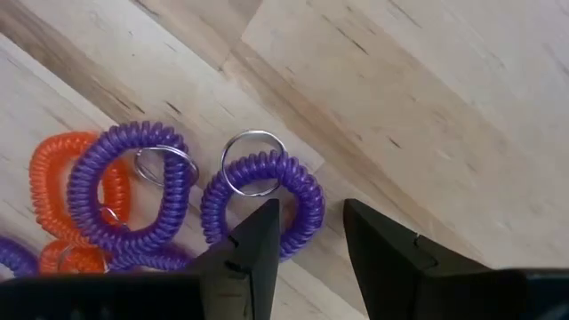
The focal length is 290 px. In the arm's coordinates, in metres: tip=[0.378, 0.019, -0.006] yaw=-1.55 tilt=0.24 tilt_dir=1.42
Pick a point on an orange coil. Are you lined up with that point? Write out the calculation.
Orange coil: at (60, 149)
Going straight down, the gripper lands at: (315, 210)
Gap right in the image: about -0.100 m
Gap up in the image: about 0.021 m
Image right, in the arm's axes = (cos(yaw), sin(yaw)) = (cos(-1.55), sin(-1.55)) = (0.021, -1.000)
Image up, in the arm's axes = (-sin(yaw), cos(yaw)) = (1.000, 0.021)
Move = gap right * image right + gap up * image up = -0.100 * (0.021, -1.000) + 0.021 * (1.000, 0.021) = (0.019, 0.100) m
Target = tip + move = (0.378, 0.019) + (0.019, 0.100) = (0.397, 0.119) m
Length of the move = sqrt(0.019^2 + 0.100^2) = 0.102 m
Lined up (within 0.02 m)? 0.102 >= 0.02, so no
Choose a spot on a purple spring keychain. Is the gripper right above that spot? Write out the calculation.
Purple spring keychain: at (19, 259)
Going straight down, the gripper lands at: (315, 210)
Gap right in the image: about -0.137 m
Gap up in the image: about -0.034 m
Image right, in the arm's axes = (cos(yaw), sin(yaw)) = (cos(-1.55), sin(-1.55)) = (0.021, -1.000)
Image up, in the arm's axes = (-sin(yaw), cos(yaw)) = (1.000, 0.021)
Move = gap right * image right + gap up * image up = -0.137 * (0.021, -1.000) + (-0.034) * (1.000, 0.021) = (-0.037, 0.136) m
Target = tip + move = (0.378, 0.019) + (-0.037, 0.136) = (0.341, 0.155) m
Length of the move = sqrt((-0.037)^2 + 0.136^2) = 0.141 m
Lined up (within 0.02 m)? 0.141 >= 0.02, so no
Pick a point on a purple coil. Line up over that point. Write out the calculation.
Purple coil: at (258, 167)
Going straight down, the gripper lands at: (315, 210)
Gap right in the image: about -0.020 m
Gap up in the image: about 0.018 m
Image right, in the arm's axes = (cos(yaw), sin(yaw)) = (cos(-1.55), sin(-1.55)) = (0.021, -1.000)
Image up, in the arm's axes = (-sin(yaw), cos(yaw)) = (1.000, 0.021)
Move = gap right * image right + gap up * image up = -0.020 * (0.021, -1.000) + 0.018 * (1.000, 0.021) = (0.018, 0.020) m
Target = tip + move = (0.378, 0.019) + (0.018, 0.020) = (0.396, 0.039) m
Length of the move = sqrt(0.018^2 + 0.020^2) = 0.027 m
Already lined up (within 0.02 m)? 0.027 >= 0.02, so no
